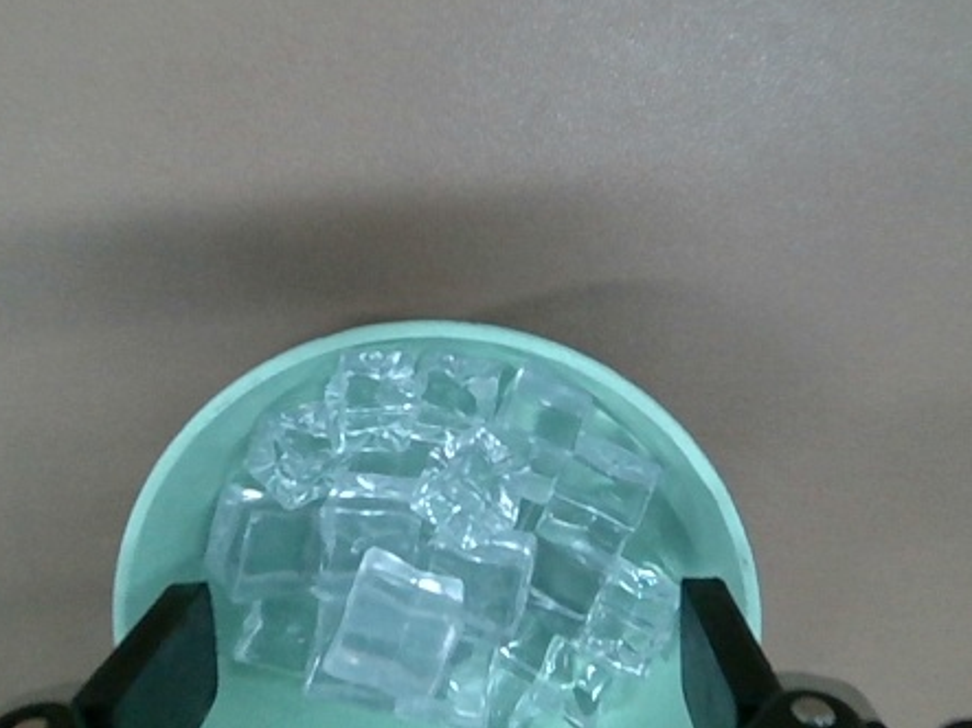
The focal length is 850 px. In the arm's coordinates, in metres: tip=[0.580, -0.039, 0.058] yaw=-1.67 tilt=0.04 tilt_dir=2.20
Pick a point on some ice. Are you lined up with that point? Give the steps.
Ice: at (402, 617)
Where the gripper would land: (460, 520)
Error right in the image ~ -0.015 m
Error up in the image ~ -0.024 m
Image right, in the arm's axes = (cos(yaw), sin(yaw)) = (cos(-1.67), sin(-1.67)) = (-0.099, -0.995)
Image up, in the arm's axes = (-sin(yaw), cos(yaw)) = (0.995, -0.099)
Move = error right * image right + error up * image up = -0.015 * (-0.099, -0.995) + (-0.024) * (0.995, -0.099) = (-0.022, 0.017) m
New position = tip + move = (0.580, -0.039) + (-0.022, 0.017) = (0.558, -0.022) m
Length of the move = sqrt((-0.022)**2 + 0.017**2) = 0.028 m
Lined up (within 0.02 m)? 0.028 >= 0.02, so no
